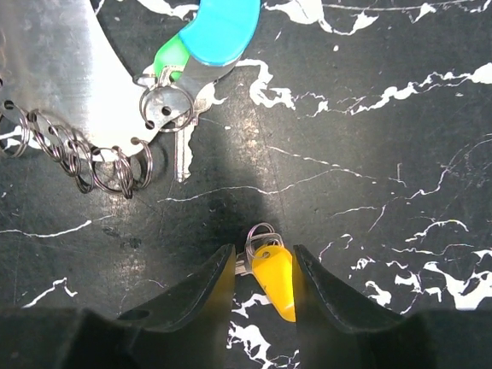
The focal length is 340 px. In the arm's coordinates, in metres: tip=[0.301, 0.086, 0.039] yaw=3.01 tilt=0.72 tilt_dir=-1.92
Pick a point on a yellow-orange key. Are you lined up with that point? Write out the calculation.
Yellow-orange key: at (272, 262)
Spot straight below the gripper: (254, 238)
Gap right in the picture: about 0.010 m
Gap up in the picture: about -0.012 m
Picture right, in the arm's axes = (cos(yaw), sin(yaw)) = (cos(3.01), sin(3.01)) = (-0.991, 0.131)
Picture up, in the arm's axes = (-sin(yaw), cos(yaw)) = (-0.131, -0.991)
Move = gap right * picture right + gap up * picture up = 0.010 * (-0.991, 0.131) + (-0.012) * (-0.131, -0.991) = (-0.008, 0.013) m
Target = tip + move = (0.301, 0.086) + (-0.008, 0.013) = (0.293, 0.099) m
Distance to move = sqrt((-0.008)^2 + 0.013^2) = 0.015 m
Lined up (within 0.02 m)? 0.015 < 0.02, so yes
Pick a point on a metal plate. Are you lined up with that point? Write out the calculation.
Metal plate: at (55, 61)
Spot straight below the gripper: (254, 238)
Gap right in the picture: about -0.086 m
Gap up in the picture: about 0.082 m
Picture right, in the arm's axes = (cos(yaw), sin(yaw)) = (cos(3.01), sin(3.01)) = (-0.991, 0.131)
Picture up, in the arm's axes = (-sin(yaw), cos(yaw)) = (-0.131, -0.991)
Move = gap right * picture right + gap up * picture up = -0.086 * (-0.991, 0.131) + 0.082 * (-0.131, -0.991) = (0.074, -0.093) m
Target = tip + move = (0.301, 0.086) + (0.074, -0.093) = (0.375, -0.007) m
Distance to move = sqrt(0.074^2 + (-0.093)^2) = 0.119 m
Lined up (within 0.02 m)? 0.119 >= 0.02, so no
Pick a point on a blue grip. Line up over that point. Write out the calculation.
Blue grip: at (217, 38)
Spot straight below the gripper: (254, 238)
Gap right in the picture: about -0.017 m
Gap up in the picture: about 0.094 m
Picture right, in the arm's axes = (cos(yaw), sin(yaw)) = (cos(3.01), sin(3.01)) = (-0.991, 0.131)
Picture up, in the arm's axes = (-sin(yaw), cos(yaw)) = (-0.131, -0.991)
Move = gap right * picture right + gap up * picture up = -0.017 * (-0.991, 0.131) + 0.094 * (-0.131, -0.991) = (0.005, -0.095) m
Target = tip + move = (0.301, 0.086) + (0.005, -0.095) = (0.306, -0.009) m
Distance to move = sqrt(0.005^2 + (-0.095)^2) = 0.095 m
Lined up already (within 0.02 m)? 0.095 >= 0.02, so no
